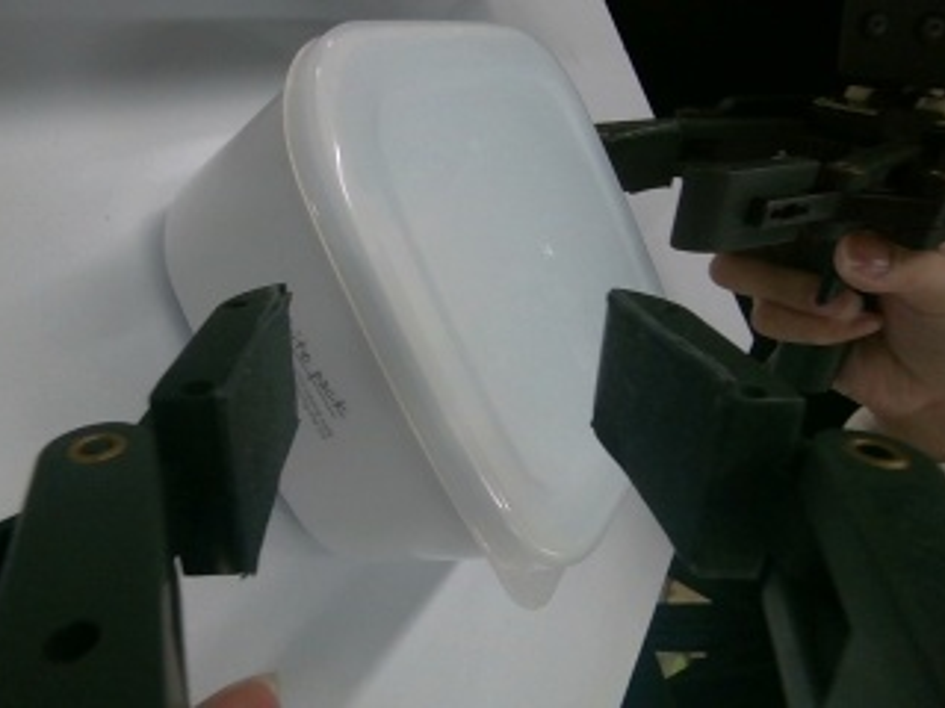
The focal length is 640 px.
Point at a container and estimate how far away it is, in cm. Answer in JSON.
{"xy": [411, 193], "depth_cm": 11.4}
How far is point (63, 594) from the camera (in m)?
0.050
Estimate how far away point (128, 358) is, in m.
0.136
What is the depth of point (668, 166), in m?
0.228
